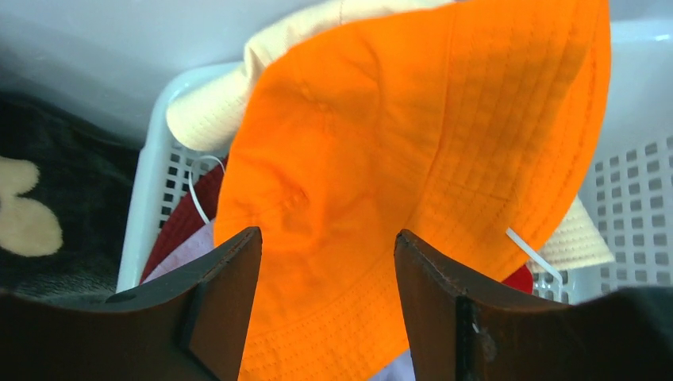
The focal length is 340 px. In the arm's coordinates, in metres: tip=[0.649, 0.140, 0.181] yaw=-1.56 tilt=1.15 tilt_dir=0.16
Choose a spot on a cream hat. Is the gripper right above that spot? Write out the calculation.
Cream hat: pixel (213, 110)
Going straight down, the gripper lands at: (360, 250)
Error right in the picture ≈ -0.089 m
Error up in the picture ≈ 0.091 m
Picture right, in the arm's axes = (cos(yaw), sin(yaw)) = (cos(-1.56), sin(-1.56)) = (0.011, -1.000)
Picture up, in the arm's axes = (-sin(yaw), cos(yaw)) = (1.000, 0.011)
Move = error right · picture right + error up · picture up = -0.089 · (0.011, -1.000) + 0.091 · (1.000, 0.011) = (0.090, 0.090) m
Target = tip + move = (0.649, 0.140) + (0.090, 0.090) = (0.739, 0.230) m
Length of the move = √(0.090² + 0.090²) = 0.127 m
Lined up (within 0.02 m)? 0.127 ≥ 0.02, so no
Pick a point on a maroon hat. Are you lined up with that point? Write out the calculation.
Maroon hat: pixel (185, 221)
Going straight down, the gripper lands at: (360, 250)
Error right in the picture ≈ -0.132 m
Error up in the picture ≈ 0.024 m
Picture right, in the arm's axes = (cos(yaw), sin(yaw)) = (cos(-1.56), sin(-1.56)) = (0.011, -1.000)
Picture up, in the arm's axes = (-sin(yaw), cos(yaw)) = (1.000, 0.011)
Move = error right · picture right + error up · picture up = -0.132 · (0.011, -1.000) + 0.024 · (1.000, 0.011) = (0.023, 0.132) m
Target = tip + move = (0.649, 0.140) + (0.023, 0.132) = (0.672, 0.272) m
Length of the move = √(0.023² + 0.132²) = 0.134 m
Lined up (within 0.02 m)? 0.134 ≥ 0.02, so no
